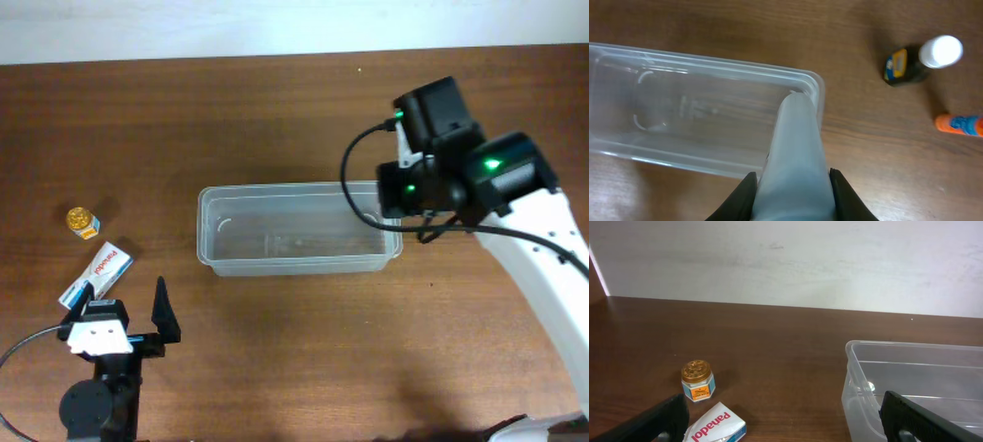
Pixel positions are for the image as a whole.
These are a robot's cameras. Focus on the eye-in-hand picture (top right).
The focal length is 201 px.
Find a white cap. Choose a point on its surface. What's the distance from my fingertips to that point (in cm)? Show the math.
Where the fingertips would meet: pixel (783, 182), depth ≈ 9.5 cm
White cap: pixel (922, 60), depth ≈ 22.5 cm
Ahead = object depth - fingertip depth = 22.5 - 9.5 = 13.0 cm
Right of the fingertips ≈ 15.6 cm
Down from the fingertips ≈ -9.1 cm
Straight-line distance = sqrt(ahead^2 + right^2 + down^2) = sqrt(13.0^2 + 15.6^2 + (-9.1)^2) = 22.3 cm
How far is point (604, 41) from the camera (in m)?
0.345
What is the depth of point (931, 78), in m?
0.312
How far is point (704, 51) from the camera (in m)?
0.333
